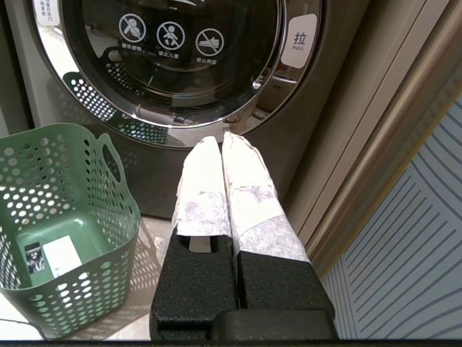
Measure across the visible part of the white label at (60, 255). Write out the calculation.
True span ~ 7.2 cm
Edges: (48, 261), (75, 250)
Apparent span = sqrt((75 - 48)**2 + (261 - 250)**2) = 29 px
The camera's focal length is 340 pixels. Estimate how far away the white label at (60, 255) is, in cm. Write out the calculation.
Distance = focal length * true span / apparent span = 340 * 7.2 / 29 = 84.4 cm
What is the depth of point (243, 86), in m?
0.70
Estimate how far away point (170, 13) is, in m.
0.62
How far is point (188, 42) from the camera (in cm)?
65.0
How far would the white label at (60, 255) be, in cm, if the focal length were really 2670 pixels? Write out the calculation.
Distance = focal length * true span / apparent span = 2670 * 7.2 / 29 = 662.9 cm
